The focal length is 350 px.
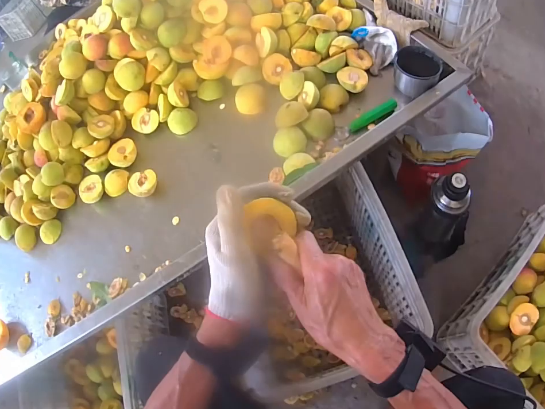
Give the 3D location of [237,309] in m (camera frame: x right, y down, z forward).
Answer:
(-0.034, 0.104, 0.336)

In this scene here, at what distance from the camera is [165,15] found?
65.9cm

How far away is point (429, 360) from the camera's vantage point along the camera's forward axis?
0.32 m

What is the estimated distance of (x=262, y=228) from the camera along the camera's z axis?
34.0cm

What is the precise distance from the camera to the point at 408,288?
0.64 meters

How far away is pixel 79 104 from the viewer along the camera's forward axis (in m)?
0.71

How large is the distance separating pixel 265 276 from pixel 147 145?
48.4cm

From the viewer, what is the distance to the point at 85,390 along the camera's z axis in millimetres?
772

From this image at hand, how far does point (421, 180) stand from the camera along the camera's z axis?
0.88 metres

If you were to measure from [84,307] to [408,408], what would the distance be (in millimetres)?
557

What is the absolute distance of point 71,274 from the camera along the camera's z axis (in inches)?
23.96

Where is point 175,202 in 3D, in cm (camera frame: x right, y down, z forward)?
(-18.0, -0.3, 63.7)

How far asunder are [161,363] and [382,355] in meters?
0.28

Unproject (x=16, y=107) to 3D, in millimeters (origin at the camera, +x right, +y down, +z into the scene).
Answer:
(-710, -260, 762)

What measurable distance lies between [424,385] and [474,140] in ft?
2.23

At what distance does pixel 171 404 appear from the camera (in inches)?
13.32
